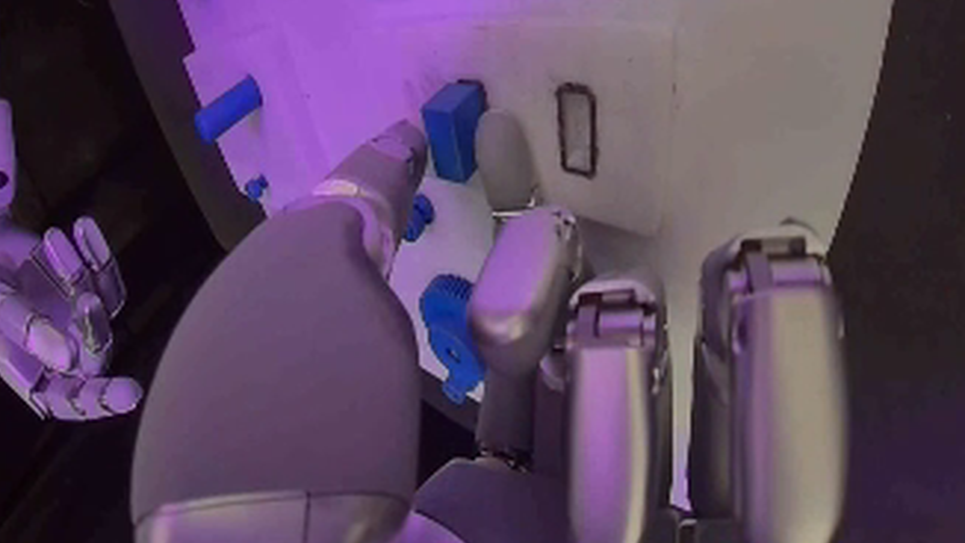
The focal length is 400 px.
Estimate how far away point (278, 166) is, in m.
0.234
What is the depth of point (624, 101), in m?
0.099
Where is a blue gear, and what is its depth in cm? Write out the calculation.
Position in the image: (444, 305)
Edges: (442, 275), (461, 404)
Size in the image = sqrt((461 - 442)^2 + (404 - 275)^2) = 130 px
Actual size ≈ 6.8 cm
Distance = focal length * actual size / size in the image = 400 * 6.8 / 130 = 20.9 cm
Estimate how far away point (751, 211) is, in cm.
9.8
